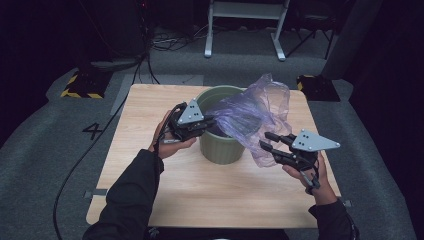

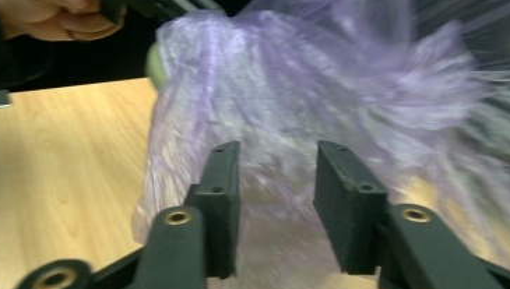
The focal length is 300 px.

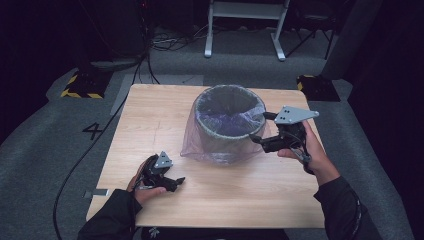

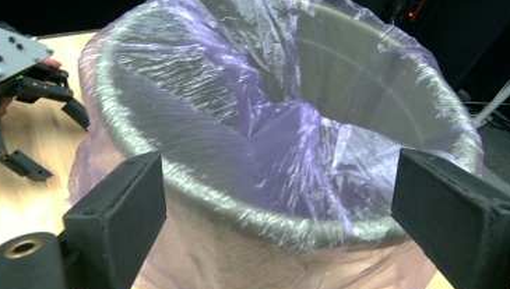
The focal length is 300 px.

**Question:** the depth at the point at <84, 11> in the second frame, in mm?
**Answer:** approx. 229 mm

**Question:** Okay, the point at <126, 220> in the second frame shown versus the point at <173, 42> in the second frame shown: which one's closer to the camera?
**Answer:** the point at <173, 42> in the second frame shown

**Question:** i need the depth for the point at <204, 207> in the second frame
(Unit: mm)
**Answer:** approx. 74 mm

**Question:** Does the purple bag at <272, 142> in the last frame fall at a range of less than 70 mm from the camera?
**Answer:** no

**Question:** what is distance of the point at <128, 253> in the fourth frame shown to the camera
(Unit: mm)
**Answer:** approx. 69 mm

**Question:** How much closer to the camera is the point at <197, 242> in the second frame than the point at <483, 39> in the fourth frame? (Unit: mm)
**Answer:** 1314 mm

